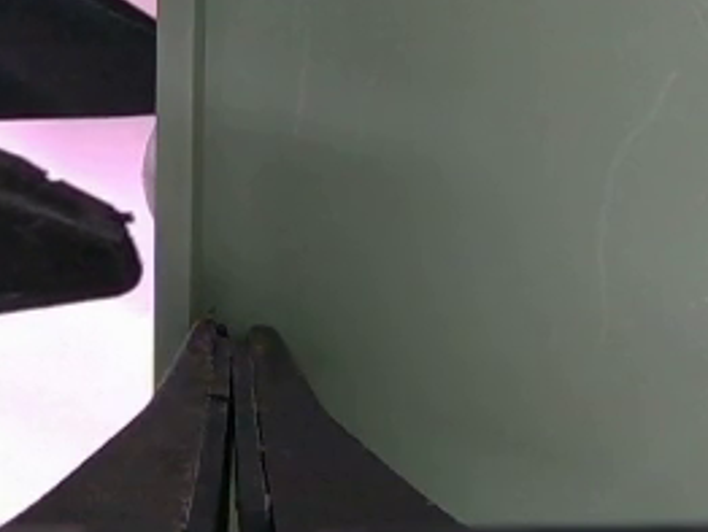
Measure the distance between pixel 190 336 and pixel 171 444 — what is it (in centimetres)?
4.3

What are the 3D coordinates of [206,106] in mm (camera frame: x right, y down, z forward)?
(-21, -22, 145)

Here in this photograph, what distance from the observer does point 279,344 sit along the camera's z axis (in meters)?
0.138

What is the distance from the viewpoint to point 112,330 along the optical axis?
1.261ft

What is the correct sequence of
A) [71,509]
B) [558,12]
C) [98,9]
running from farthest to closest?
[98,9] → [558,12] → [71,509]

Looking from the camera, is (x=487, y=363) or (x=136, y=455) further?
(x=487, y=363)

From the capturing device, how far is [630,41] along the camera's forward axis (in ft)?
0.458

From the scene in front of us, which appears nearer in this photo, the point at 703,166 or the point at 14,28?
the point at 703,166

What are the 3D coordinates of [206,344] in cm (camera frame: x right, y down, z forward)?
(-1.9, 1.0, 13.6)

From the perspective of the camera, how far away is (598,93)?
142 millimetres

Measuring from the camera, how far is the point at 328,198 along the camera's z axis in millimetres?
147

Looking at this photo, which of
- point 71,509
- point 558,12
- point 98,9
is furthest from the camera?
point 98,9

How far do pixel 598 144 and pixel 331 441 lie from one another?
63 millimetres

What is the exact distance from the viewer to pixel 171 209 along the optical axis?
0.147 meters

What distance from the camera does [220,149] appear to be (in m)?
0.146

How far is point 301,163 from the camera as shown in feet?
0.480

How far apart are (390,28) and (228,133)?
26 mm

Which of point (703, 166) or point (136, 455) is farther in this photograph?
point (703, 166)

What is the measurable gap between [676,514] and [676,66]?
0.061 meters

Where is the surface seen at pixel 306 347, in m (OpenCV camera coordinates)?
(-0.007, 0.011, 0.151)

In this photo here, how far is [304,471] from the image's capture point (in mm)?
94

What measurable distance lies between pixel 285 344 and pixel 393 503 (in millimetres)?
65
